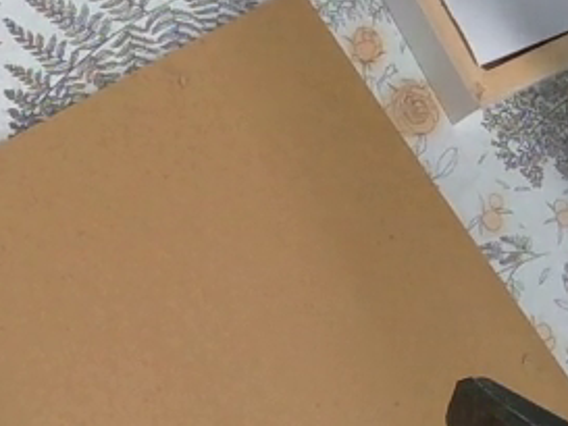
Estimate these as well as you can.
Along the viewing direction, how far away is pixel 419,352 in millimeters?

408mm.

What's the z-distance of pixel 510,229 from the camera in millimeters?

457mm.

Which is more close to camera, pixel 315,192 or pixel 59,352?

Pixel 59,352.

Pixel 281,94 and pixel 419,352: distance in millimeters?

133mm.

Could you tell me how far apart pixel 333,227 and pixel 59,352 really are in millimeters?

138mm.

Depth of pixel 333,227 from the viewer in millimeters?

409mm.

